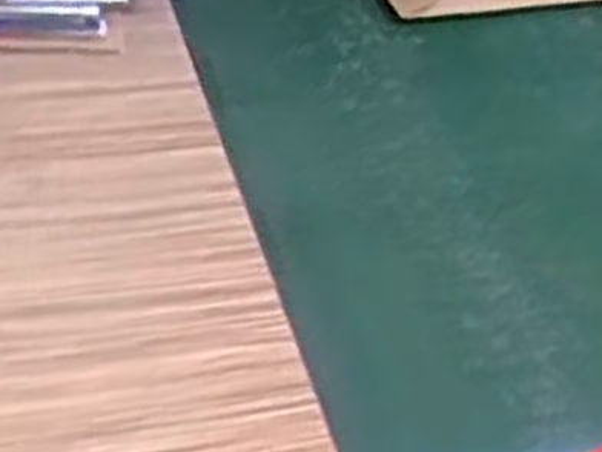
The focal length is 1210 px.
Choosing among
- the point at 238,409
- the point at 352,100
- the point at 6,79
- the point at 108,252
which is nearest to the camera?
the point at 238,409

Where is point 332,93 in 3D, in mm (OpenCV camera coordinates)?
(33, -142, 1299)

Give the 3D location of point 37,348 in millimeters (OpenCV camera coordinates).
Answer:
(-201, 93, 919)

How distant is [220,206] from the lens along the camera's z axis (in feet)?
3.461

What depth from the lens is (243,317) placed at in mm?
962

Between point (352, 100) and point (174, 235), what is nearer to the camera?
point (174, 235)

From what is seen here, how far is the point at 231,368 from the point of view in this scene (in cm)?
92.0

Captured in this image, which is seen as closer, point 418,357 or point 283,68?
point 418,357

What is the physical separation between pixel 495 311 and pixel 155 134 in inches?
13.71

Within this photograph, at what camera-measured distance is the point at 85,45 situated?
118.3 centimetres

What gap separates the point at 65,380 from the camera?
2.940ft

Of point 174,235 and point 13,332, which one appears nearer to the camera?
point 13,332

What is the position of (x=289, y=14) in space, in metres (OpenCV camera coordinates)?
(-0.014, -0.245, 1.415)

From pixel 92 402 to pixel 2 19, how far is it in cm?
44.9

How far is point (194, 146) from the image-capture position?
3.625 feet

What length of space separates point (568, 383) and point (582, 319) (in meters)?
0.080

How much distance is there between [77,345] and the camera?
93.1cm

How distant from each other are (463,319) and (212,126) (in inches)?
11.47

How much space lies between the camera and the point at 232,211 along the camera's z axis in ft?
3.443

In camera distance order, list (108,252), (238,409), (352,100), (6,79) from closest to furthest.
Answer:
(238,409), (108,252), (6,79), (352,100)

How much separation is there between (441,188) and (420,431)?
12.33 inches

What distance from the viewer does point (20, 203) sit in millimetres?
1042

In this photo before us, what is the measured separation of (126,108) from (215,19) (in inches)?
8.40
